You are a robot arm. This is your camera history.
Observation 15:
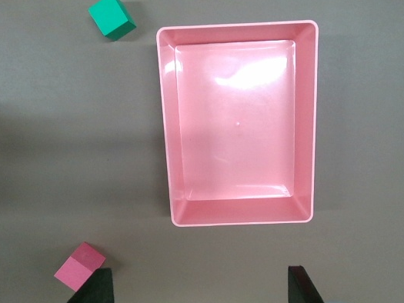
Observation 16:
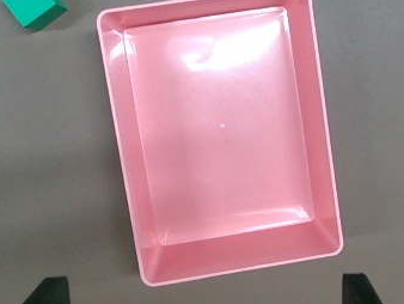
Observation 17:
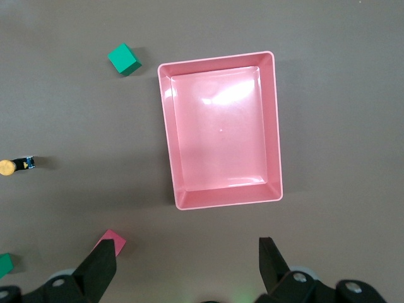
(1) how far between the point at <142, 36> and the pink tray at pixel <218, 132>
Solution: 0.298 meters.
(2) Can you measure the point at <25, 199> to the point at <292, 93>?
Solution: 0.768 meters.
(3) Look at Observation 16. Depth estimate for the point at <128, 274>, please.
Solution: 0.662 meters.
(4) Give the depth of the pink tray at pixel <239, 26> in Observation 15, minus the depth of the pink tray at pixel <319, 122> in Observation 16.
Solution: -0.098 meters.
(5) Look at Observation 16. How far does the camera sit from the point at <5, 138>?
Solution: 0.632 meters.
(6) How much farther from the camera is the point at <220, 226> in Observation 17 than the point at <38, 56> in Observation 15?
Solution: 0.092 meters.
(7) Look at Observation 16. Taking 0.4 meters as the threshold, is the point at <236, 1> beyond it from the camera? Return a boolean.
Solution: True
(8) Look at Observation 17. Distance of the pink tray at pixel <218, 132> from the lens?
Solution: 0.624 meters.
